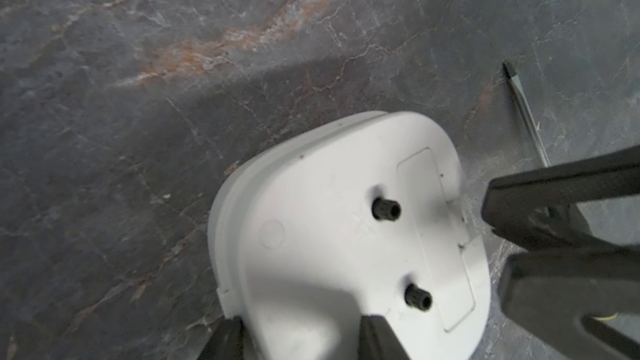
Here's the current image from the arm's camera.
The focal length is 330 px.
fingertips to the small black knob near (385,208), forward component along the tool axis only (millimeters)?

21 mm

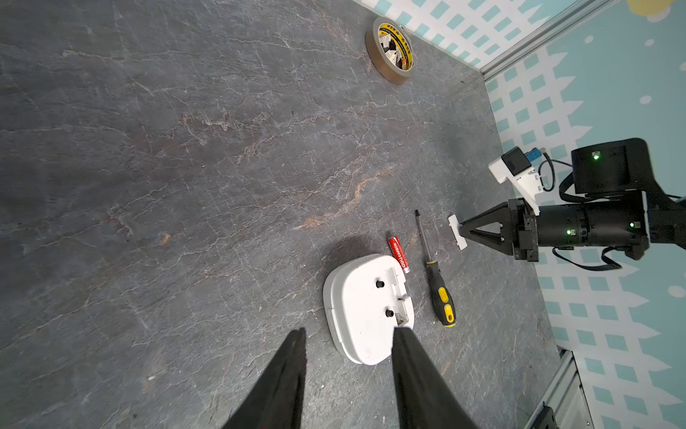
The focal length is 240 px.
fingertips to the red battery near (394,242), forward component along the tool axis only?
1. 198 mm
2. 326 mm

1.

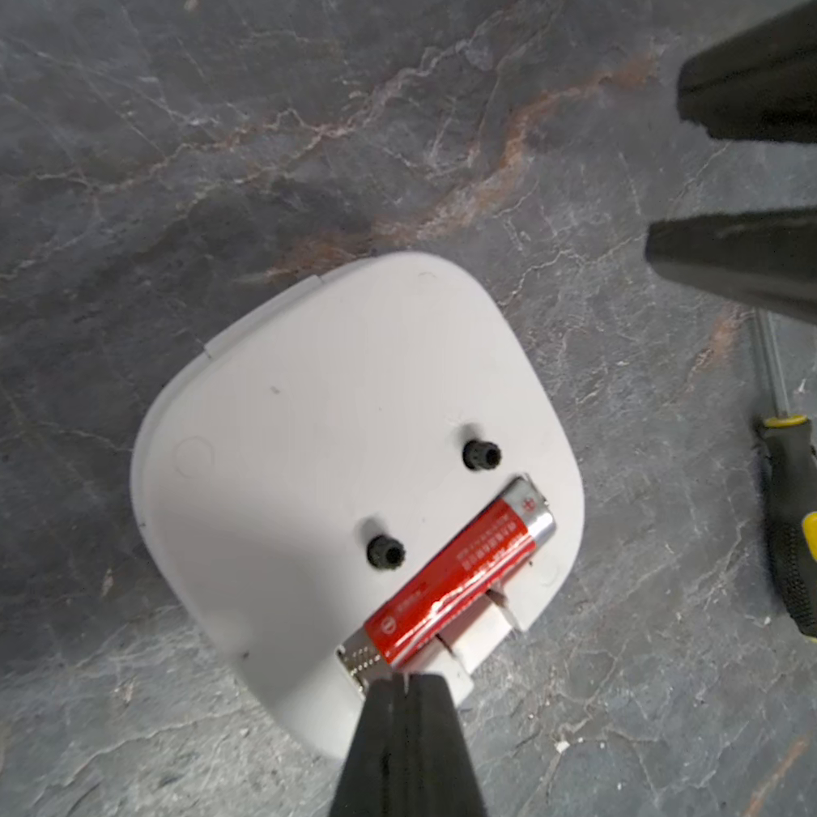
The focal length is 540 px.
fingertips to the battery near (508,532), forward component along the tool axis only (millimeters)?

25 mm

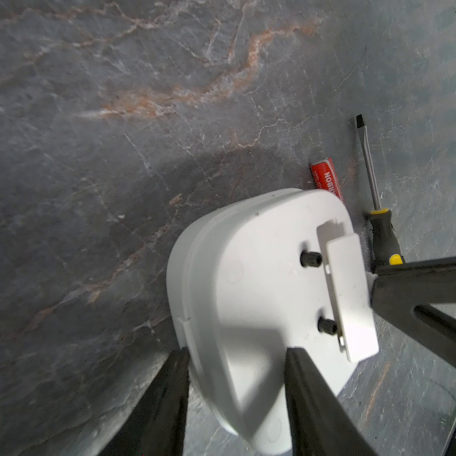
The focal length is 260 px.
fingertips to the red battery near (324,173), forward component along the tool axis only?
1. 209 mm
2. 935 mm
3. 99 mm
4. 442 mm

3.

